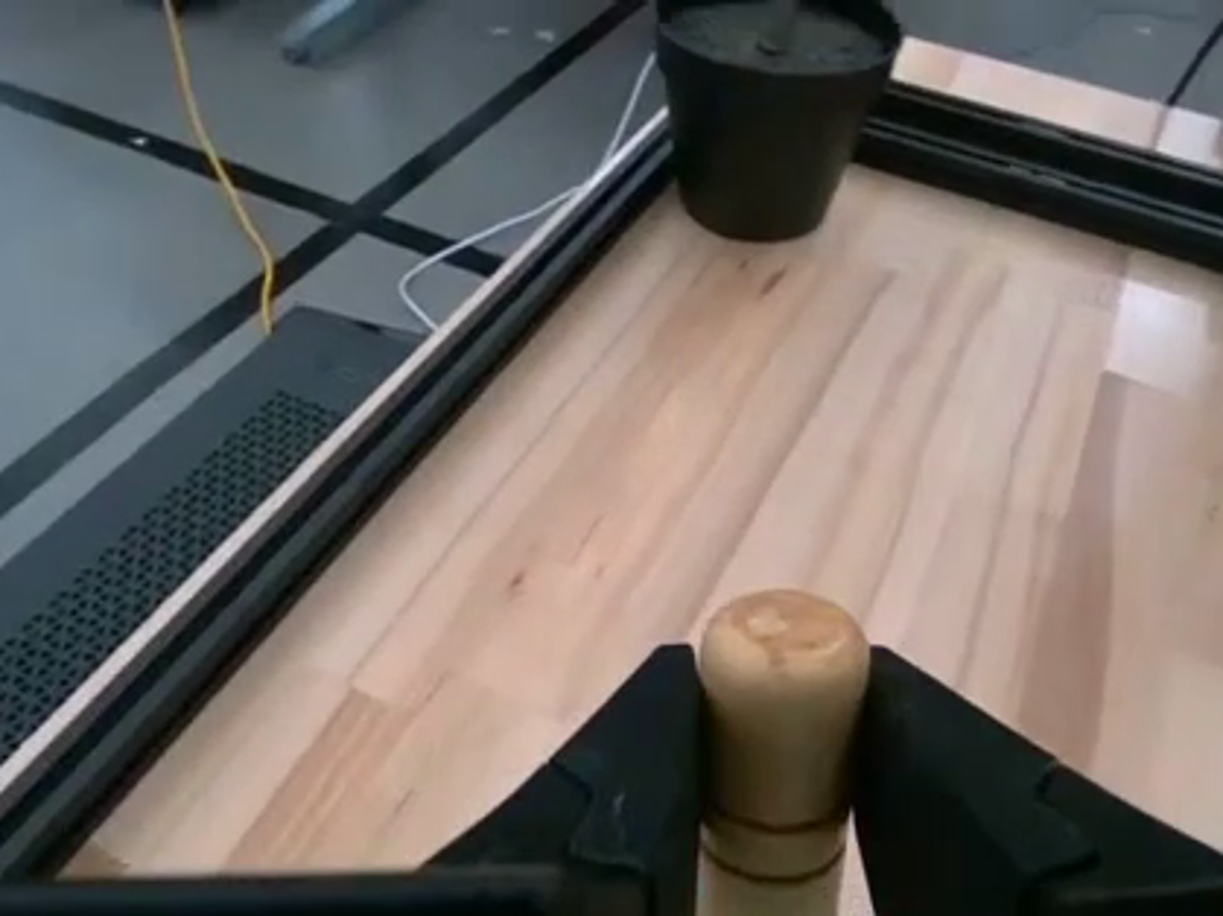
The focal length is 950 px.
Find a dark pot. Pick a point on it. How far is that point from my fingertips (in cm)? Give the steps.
Where the fingertips would meet: pixel (778, 698), depth ≈ 11.0 cm
Dark pot: pixel (757, 103), depth ≈ 42.8 cm
Ahead = object depth − fingertip depth = 42.8 − 11.0 = 31.8 cm
Right of the fingertips ≈ 2.0 cm
Down from the fingertips ≈ -21.5 cm
Total distance = √(ahead² + right² + down²) = √(31.8² + 2.0² + (-21.5)²) = 38.4 cm
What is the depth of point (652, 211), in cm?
50.9
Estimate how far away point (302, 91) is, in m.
2.187
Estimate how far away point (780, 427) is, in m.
0.412
